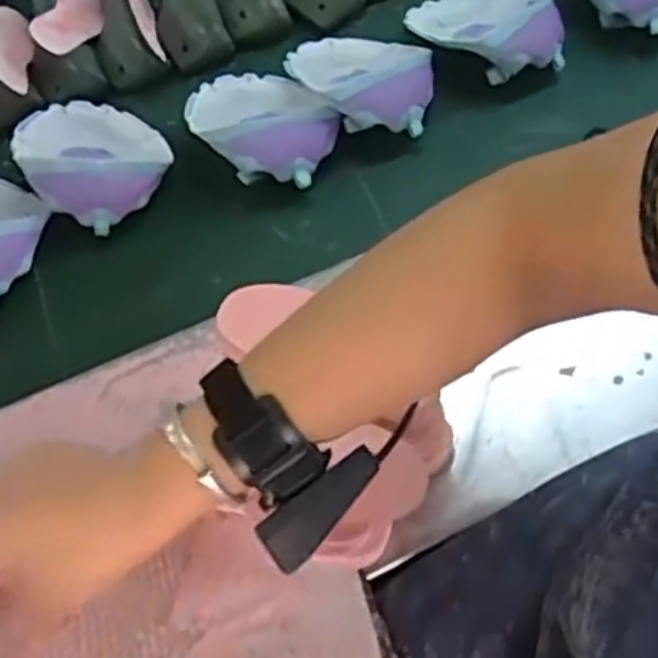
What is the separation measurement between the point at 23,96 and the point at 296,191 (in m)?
0.304

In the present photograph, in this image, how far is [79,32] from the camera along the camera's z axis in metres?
0.871

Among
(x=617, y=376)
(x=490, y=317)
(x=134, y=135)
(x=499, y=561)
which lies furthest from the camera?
(x=134, y=135)

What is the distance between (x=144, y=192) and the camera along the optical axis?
0.774 m

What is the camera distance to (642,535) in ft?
1.511

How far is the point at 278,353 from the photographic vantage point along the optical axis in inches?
16.89

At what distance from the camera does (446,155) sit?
79.2 centimetres

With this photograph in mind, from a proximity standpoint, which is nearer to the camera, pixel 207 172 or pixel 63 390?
pixel 63 390

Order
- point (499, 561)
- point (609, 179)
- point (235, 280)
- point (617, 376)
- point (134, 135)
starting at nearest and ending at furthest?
1. point (609, 179)
2. point (499, 561)
3. point (617, 376)
4. point (235, 280)
5. point (134, 135)

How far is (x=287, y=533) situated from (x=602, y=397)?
1.039ft

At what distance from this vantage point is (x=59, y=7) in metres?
0.880

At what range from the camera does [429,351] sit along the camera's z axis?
0.425m

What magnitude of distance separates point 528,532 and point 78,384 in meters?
0.373

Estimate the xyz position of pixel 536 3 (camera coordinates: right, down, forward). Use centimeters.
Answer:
(21.0, -32.9, 79.5)

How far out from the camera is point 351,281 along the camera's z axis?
41.9 cm

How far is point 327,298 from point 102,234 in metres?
0.411

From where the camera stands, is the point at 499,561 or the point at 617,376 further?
the point at 617,376

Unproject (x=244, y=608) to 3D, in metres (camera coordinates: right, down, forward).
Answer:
(-0.057, 0.190, 0.603)

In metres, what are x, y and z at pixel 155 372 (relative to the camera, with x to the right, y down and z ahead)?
(-0.140, 0.033, 0.689)

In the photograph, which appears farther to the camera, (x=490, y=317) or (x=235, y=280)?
(x=235, y=280)

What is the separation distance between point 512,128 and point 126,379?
436 millimetres

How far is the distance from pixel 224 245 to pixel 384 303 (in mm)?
379

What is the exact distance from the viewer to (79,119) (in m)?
0.835
